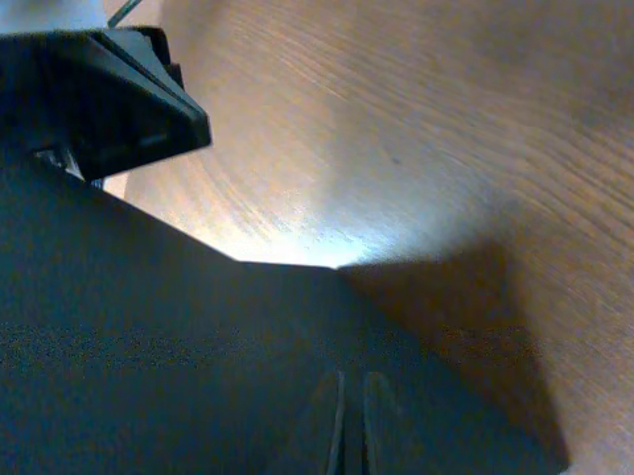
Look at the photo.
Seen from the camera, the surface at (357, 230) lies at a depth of 32.2 cm.
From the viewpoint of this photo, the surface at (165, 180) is 71.6 cm away.
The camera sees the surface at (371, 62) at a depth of 32.0 cm.
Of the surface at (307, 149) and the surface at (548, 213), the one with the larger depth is the surface at (307, 149).
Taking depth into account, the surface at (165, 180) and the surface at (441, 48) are 55.5 cm apart.
